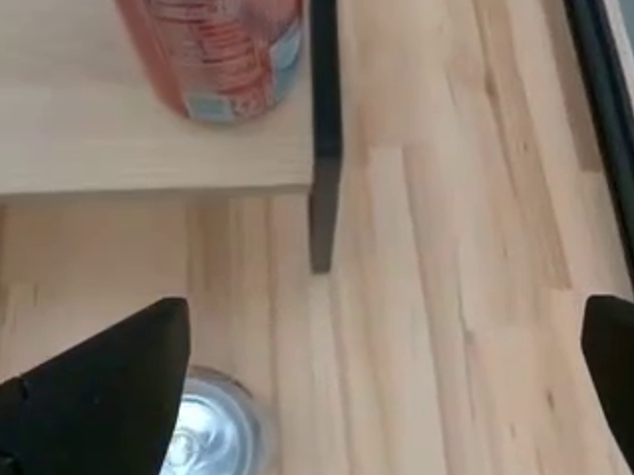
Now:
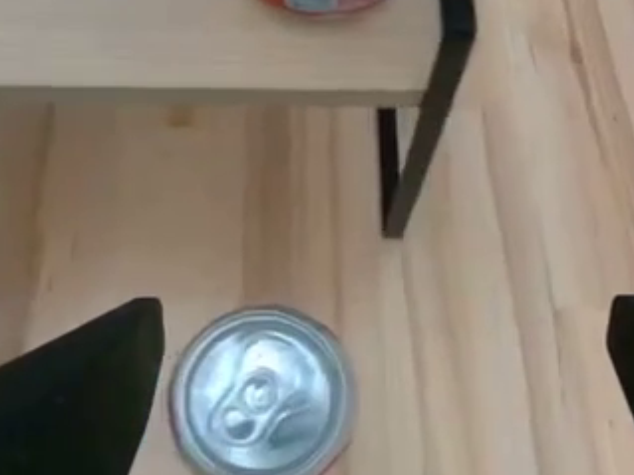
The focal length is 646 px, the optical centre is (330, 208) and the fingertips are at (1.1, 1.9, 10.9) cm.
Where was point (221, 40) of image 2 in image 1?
[138, 146]
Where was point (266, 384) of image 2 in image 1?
[185, 441]
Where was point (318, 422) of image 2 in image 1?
[233, 464]
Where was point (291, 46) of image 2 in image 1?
[199, 149]
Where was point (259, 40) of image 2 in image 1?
[171, 145]
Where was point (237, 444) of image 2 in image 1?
out of view
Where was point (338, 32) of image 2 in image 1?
[240, 134]
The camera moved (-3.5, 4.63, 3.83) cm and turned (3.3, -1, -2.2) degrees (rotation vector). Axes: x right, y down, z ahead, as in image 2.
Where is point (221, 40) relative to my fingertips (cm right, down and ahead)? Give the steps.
Match in image 1: (138, 146)
Lens distortion: small
With the camera's turn undone = (138, 146) rotated by (-3.3, 1, 2.2) degrees = (153, 177)
Disparity in y = 177 - 40 = 137 px
Pixels from centre = 177 - 208 = -31 px
Depth = (focal length · move down - pixels from centre · move ahead) / disparity = (646 · 4.63 - (-31) · 3.83) / 137 = (2990.98 - (-118.73)) / 137 = 3109.71 / 137 = 22.7 cm
Right of the camera = (x - centre x) · depth / focal length = (221 - 330) · 22.7 / 646 = -3.8 cm
Down from the camera = (y - centre y) · depth / focal length = (40 - 208) · 22.7 / 646 = -5.9 cm
Offset = (right, down, depth) - fingertips = (-3.8, -5.9, 22.7) - (1.1, 1.9, 10.9) = (-4.9, -7.8, 11.8) cm
Would closing now pinch that exact spot? no
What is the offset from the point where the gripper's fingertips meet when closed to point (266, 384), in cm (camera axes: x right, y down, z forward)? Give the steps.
Match in image 1: (185, 441)
Lens distortion: small
With the camera's turn undone = (185, 441) rotated by (-3.3, 1, 2.2) degrees = (184, 477)
Disparity in y = 477 - 384 = 93 px
Pixels from centre = 477 - 208 = 269 px
Depth = (focal length · move down - pixels from centre · move ahead) / disparity = (646 · 4.63 - 269 · 3.83) / 93 = (2990.98 - 1030.27) / 93 = 1960.71 / 93 = 21.1 cm
Right of the camera = (x - centre x) · depth / focal length = (266 - 330) · 21.1 / 646 = -2.1 cm
Down from the camera = (y - centre y) · depth / focal length = (384 - 208) · 21.1 / 646 = 5.7 cm
Offset = (right, down, depth) - fingertips = (-2.1, 5.7, 21.1) - (1.1, 1.9, 10.9) = (-3.2, 3.8, 10.2) cm
Would closing now pinch that exact spot? no
